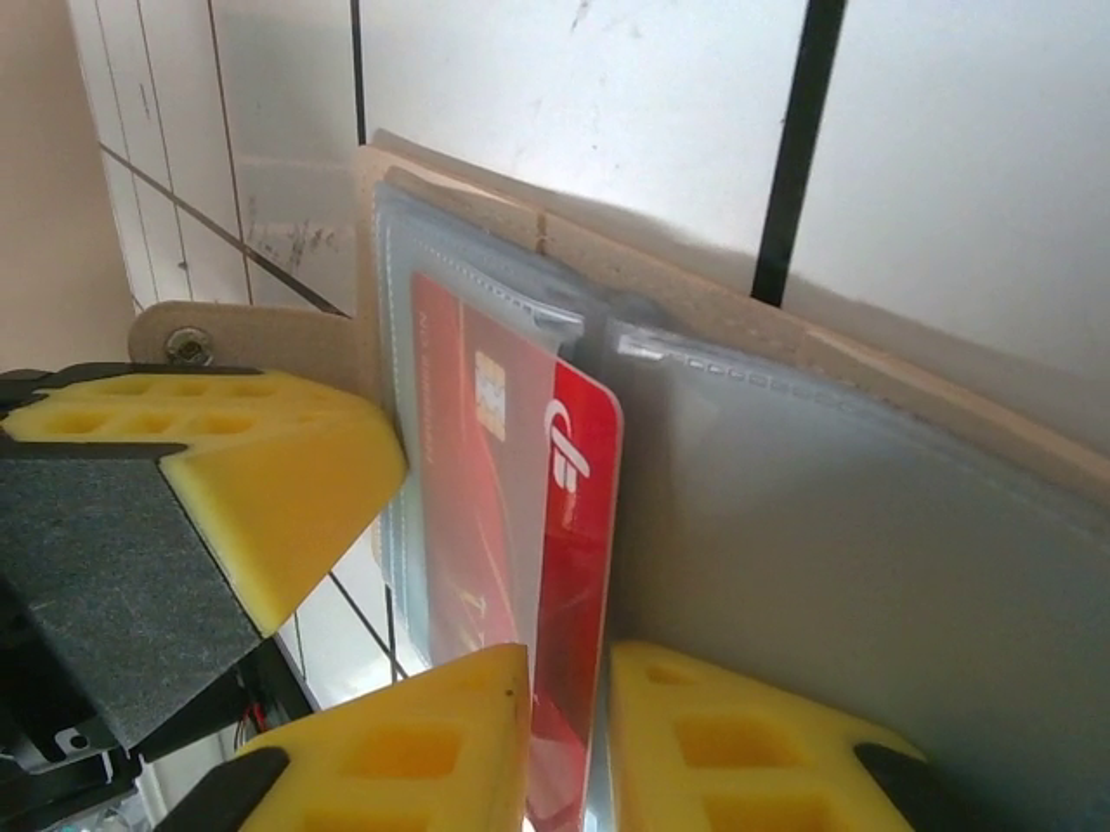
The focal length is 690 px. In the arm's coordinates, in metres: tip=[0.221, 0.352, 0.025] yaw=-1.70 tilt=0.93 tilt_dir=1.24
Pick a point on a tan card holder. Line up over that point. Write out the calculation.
Tan card holder: pixel (455, 188)
Where the gripper would land: (571, 675)
Gap right in the picture ≈ -0.042 m
Gap up in the picture ≈ 0.064 m
Picture right, in the arm's axes = (cos(yaw), sin(yaw)) = (cos(-1.70), sin(-1.70)) = (-0.129, -0.992)
Picture up, in the arm's axes = (-sin(yaw), cos(yaw)) = (0.992, -0.129)
Move = gap right * picture right + gap up * picture up = -0.042 * (-0.129, -0.992) + 0.064 * (0.992, -0.129) = (0.069, 0.033) m
Goal = tip + move = (0.221, 0.352) + (0.069, 0.033) = (0.290, 0.385) m
Distance to move = sqrt(0.069^2 + 0.033^2) = 0.076 m
Lined up before moving (within 0.02 m)? 0.076 >= 0.02, so no
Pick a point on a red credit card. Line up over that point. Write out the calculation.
Red credit card: pixel (583, 503)
Where the gripper would land: (571, 675)
Gap right in the picture ≈ 0.005 m
Gap up in the picture ≈ 0.028 m
Picture right, in the arm's axes = (cos(yaw), sin(yaw)) = (cos(-1.70), sin(-1.70)) = (-0.129, -0.992)
Picture up, in the arm's axes = (-sin(yaw), cos(yaw)) = (0.992, -0.129)
Move = gap right * picture right + gap up * picture up = 0.005 * (-0.129, -0.992) + 0.028 * (0.992, -0.129) = (0.027, -0.009) m
Goal = tip + move = (0.221, 0.352) + (0.027, -0.009) = (0.248, 0.343) m
Distance to move = sqrt(0.027^2 + (-0.009)^2) = 0.028 m
Lined up before moving (within 0.02 m)? 0.028 >= 0.02, so no
